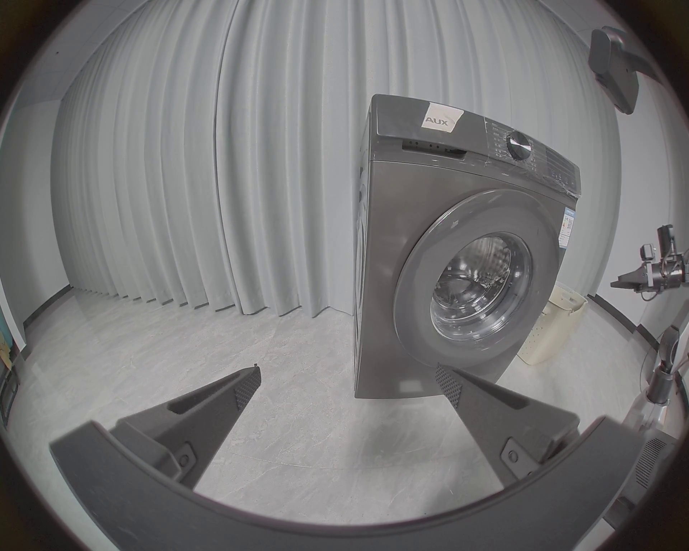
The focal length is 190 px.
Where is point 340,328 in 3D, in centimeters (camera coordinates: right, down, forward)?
(-1.5, 28.1, 96.6)

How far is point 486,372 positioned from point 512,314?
0.27 metres

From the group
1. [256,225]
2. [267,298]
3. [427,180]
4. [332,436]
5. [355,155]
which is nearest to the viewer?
[427,180]

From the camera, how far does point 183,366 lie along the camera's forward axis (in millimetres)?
647

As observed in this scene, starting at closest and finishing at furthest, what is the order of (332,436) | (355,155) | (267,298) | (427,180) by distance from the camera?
(427,180), (332,436), (355,155), (267,298)

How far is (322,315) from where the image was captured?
1.06 meters

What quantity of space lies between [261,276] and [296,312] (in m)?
0.29

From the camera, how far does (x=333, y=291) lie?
3.361ft

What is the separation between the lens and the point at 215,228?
86.1 centimetres

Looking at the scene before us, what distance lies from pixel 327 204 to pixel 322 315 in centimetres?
60.9

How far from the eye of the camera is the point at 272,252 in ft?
2.88

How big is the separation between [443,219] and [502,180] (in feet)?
0.52

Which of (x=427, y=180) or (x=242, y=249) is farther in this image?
(x=242, y=249)

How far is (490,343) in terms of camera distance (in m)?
0.46

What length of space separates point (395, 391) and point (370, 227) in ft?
1.81

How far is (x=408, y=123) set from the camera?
248 millimetres

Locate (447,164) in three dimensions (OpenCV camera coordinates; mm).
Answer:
(186, -198, 276)

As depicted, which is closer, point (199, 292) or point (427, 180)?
point (427, 180)

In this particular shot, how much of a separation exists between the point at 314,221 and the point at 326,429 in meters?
0.83

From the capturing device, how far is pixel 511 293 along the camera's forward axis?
0.43 meters

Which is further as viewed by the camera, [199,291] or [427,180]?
[199,291]

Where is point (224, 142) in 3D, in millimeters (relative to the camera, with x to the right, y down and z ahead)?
(-532, -594, 633)

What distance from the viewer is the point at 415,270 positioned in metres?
0.34
